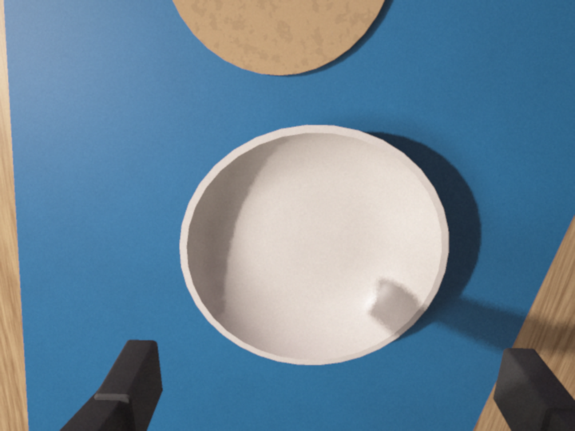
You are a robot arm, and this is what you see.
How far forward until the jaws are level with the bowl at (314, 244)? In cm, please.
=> 9.3 cm from the fingertips.
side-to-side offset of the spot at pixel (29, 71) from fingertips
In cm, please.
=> Something like 12.4 cm to the left.
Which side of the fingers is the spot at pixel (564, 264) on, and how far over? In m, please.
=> Close to 0.127 m to the right.
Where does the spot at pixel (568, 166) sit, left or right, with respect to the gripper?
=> My answer: right.
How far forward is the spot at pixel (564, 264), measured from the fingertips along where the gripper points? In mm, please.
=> Close to 101 mm.
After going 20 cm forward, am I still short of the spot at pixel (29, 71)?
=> nope
